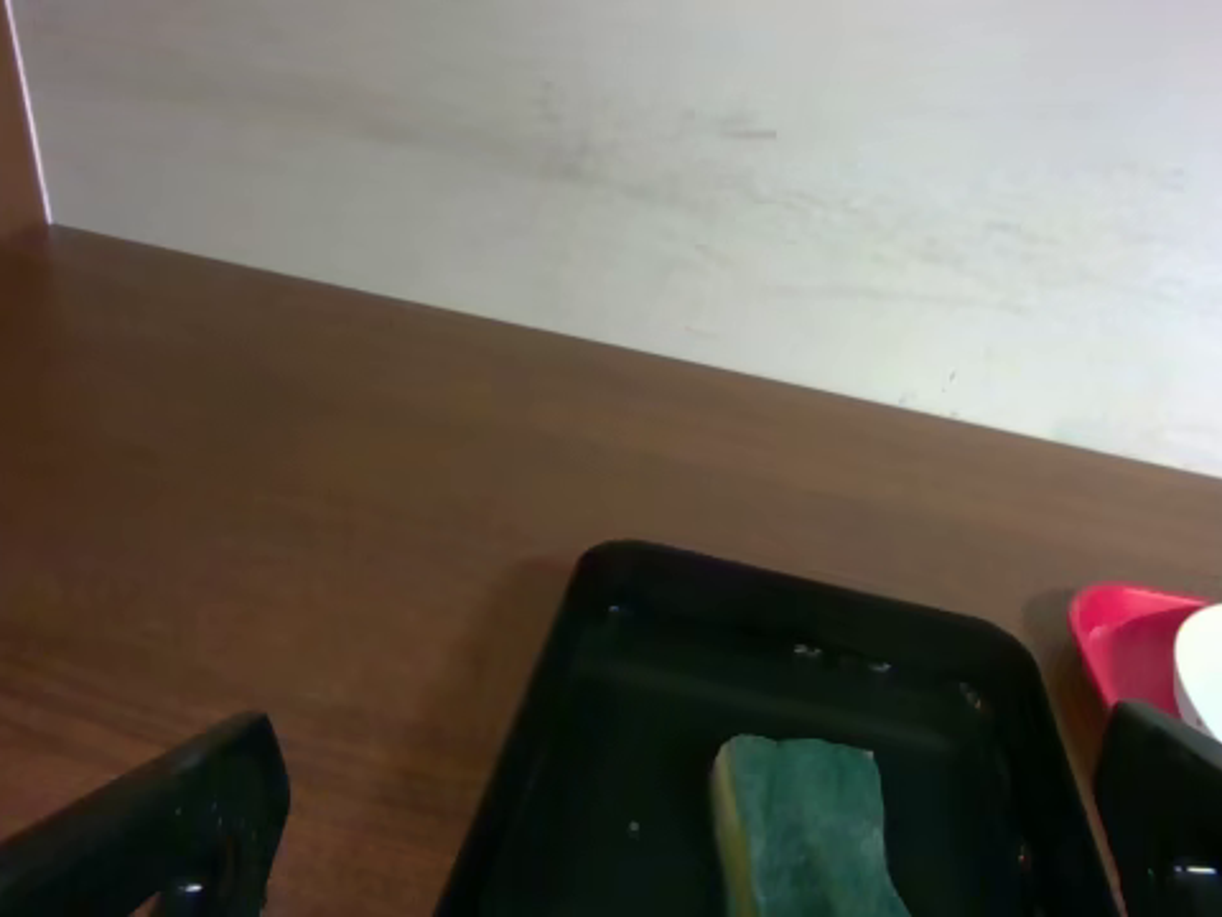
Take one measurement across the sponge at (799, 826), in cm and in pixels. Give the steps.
Real size ≈ 5.4 cm
Opposite edges: (716, 826), (882, 826)
Apparent size = 882 − 716 = 166 px
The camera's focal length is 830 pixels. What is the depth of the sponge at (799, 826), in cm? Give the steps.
Depth = focal length × real size ÷ apparent size = 830 × 5.4 ÷ 166 = 27.0 cm
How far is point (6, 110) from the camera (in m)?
0.589
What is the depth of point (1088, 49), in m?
0.510
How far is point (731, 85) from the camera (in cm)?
54.3
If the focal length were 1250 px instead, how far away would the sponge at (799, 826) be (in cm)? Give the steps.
Depth = focal length × real size ÷ apparent size = 1250 × 5.4 ÷ 166 = 40.7 cm
